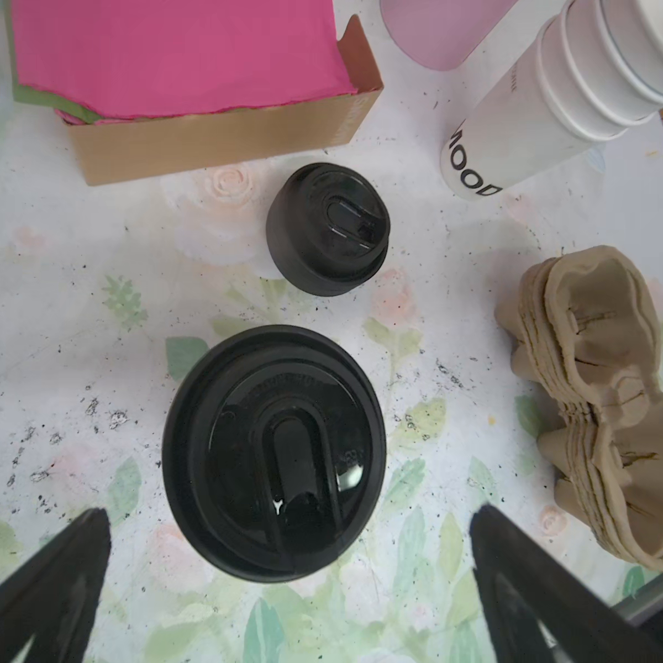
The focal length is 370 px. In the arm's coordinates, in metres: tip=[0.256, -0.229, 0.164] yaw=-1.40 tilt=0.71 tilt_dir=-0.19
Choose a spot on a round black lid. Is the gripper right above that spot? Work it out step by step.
Round black lid: at (274, 454)
Where the gripper would land: (267, 499)
Error right in the picture: about 0.002 m
Error up in the picture: about 0.014 m
Picture right, in the arm's axes = (cos(yaw), sin(yaw)) = (cos(-1.40), sin(-1.40)) = (0.170, -0.985)
Picture up, in the arm's axes = (-sin(yaw), cos(yaw)) = (0.985, 0.170)
Move = error right * picture right + error up * picture up = 0.002 * (0.170, -0.985) + 0.014 * (0.985, 0.170) = (0.014, 0.000) m
New position = tip + move = (0.256, -0.229) + (0.014, 0.000) = (0.270, -0.229) m
Length of the move = sqrt(0.014^2 + 0.000^2) = 0.014 m
Lined up (within 0.02 m)? 0.014 < 0.02, so yes
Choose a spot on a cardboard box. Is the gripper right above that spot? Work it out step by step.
Cardboard box: at (223, 137)
Where the gripper would land: (267, 499)
Error right in the picture: about -0.010 m
Error up in the picture: about 0.188 m
Picture right, in the arm's axes = (cos(yaw), sin(yaw)) = (cos(-1.40), sin(-1.40)) = (0.170, -0.985)
Picture up, in the arm's axes = (-sin(yaw), cos(yaw)) = (0.985, 0.170)
Move = error right * picture right + error up * picture up = -0.010 * (0.170, -0.985) + 0.188 * (0.985, 0.170) = (0.183, 0.042) m
New position = tip + move = (0.256, -0.229) + (0.183, 0.042) = (0.439, -0.187) m
Length of the move = sqrt(0.183^2 + 0.042^2) = 0.188 m
Lined up (within 0.02 m)? 0.188 >= 0.02, so no
